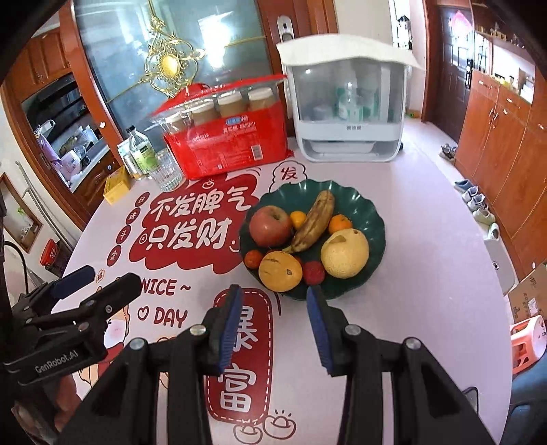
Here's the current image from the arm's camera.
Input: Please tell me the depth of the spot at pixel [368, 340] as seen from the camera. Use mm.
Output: 70
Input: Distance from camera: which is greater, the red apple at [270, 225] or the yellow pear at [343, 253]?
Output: red apple
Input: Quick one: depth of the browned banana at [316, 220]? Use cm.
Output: 31
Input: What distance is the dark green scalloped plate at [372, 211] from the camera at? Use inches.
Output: 13
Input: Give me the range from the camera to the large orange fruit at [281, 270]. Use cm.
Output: 25
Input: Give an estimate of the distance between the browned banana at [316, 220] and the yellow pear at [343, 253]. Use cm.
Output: 7
